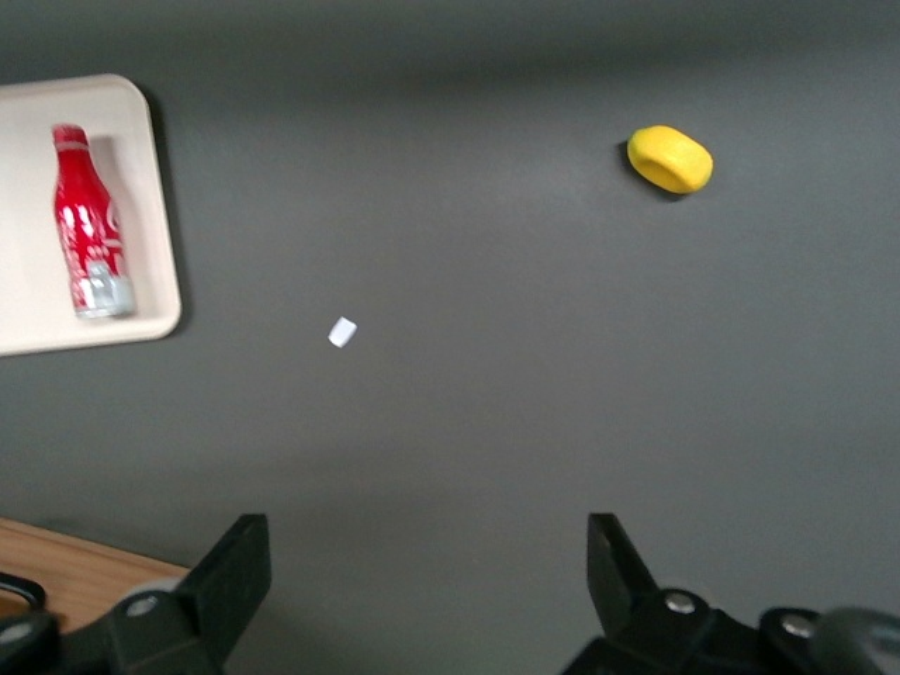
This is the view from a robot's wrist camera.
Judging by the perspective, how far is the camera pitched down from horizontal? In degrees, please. ~85°
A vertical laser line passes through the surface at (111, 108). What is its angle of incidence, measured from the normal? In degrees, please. ~1°
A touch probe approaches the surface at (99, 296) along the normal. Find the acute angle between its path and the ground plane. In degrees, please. ~76°
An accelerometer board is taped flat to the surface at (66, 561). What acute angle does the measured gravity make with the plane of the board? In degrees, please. ~11°
